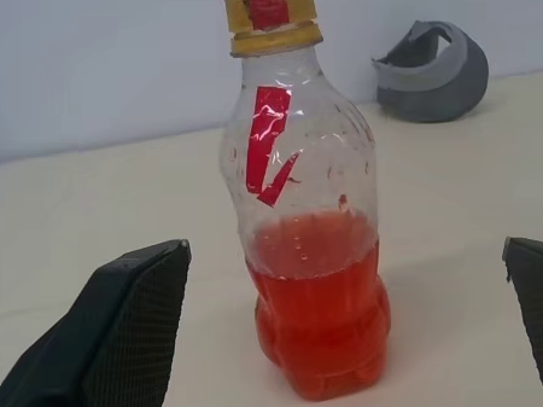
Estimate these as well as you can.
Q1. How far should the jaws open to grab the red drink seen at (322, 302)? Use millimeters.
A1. 59 mm

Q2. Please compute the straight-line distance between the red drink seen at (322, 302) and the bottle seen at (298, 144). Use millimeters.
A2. 64 mm

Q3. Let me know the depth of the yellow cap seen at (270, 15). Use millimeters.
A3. 151 mm

